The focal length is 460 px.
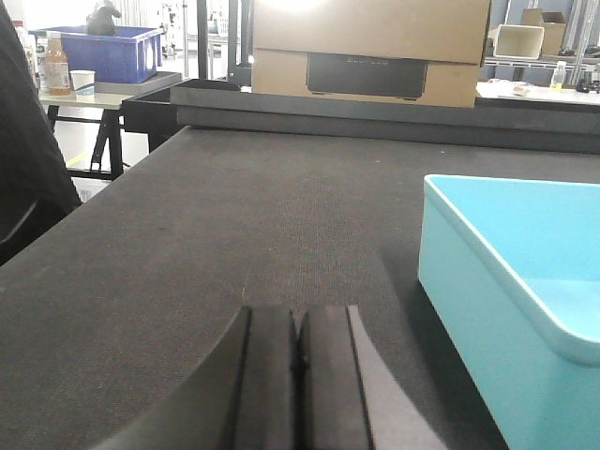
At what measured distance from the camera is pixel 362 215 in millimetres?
591

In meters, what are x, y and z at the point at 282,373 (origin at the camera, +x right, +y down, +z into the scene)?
(-0.001, 0.030, 0.084)

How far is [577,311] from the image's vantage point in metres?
0.410

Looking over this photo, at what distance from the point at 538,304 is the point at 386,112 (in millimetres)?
749

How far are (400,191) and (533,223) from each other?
0.837 ft

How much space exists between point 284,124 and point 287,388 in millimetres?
905

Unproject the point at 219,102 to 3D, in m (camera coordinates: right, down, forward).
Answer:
(-0.143, -0.210, 0.955)

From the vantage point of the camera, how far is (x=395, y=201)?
0.643 meters

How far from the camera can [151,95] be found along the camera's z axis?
4.759ft

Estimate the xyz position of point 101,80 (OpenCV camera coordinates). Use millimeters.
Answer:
(-598, -398, 1492)

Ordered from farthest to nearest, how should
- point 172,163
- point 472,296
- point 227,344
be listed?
point 172,163
point 472,296
point 227,344

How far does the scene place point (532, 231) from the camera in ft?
1.444

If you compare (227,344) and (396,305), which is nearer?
(227,344)

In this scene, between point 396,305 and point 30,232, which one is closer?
point 396,305

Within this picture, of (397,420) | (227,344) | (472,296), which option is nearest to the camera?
(397,420)

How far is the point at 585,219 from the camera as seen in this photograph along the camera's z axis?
43.8 centimetres

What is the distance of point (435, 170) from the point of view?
0.787 metres

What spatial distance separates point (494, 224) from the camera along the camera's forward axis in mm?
438

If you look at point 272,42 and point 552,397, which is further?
point 272,42

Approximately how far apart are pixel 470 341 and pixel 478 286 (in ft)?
0.150

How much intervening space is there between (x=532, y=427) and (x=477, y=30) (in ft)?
2.769

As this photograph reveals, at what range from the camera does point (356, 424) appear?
0.072m

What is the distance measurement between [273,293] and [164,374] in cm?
12.6
